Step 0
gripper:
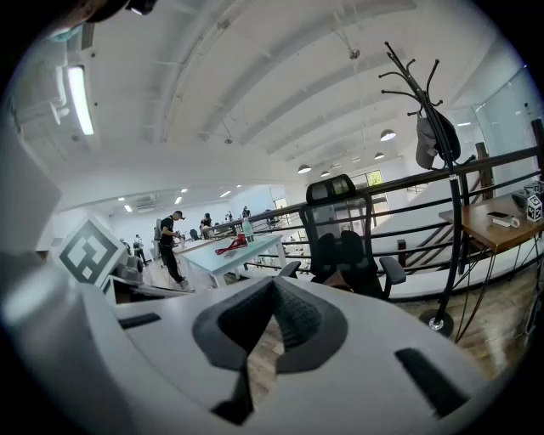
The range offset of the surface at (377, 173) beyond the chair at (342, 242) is 3.79m.
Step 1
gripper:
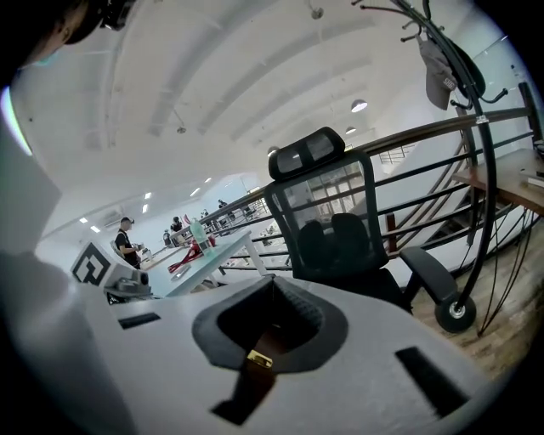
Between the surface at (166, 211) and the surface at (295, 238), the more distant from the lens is the surface at (166, 211).
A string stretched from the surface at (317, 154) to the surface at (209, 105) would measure 3.54m.
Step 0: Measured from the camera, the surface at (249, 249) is 1.08m away.
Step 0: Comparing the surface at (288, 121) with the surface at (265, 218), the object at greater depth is the surface at (288, 121).
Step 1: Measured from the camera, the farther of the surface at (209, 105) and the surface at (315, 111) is the surface at (315, 111).
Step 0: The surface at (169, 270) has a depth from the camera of 2.14m.
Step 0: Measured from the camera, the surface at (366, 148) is 4.29m away.
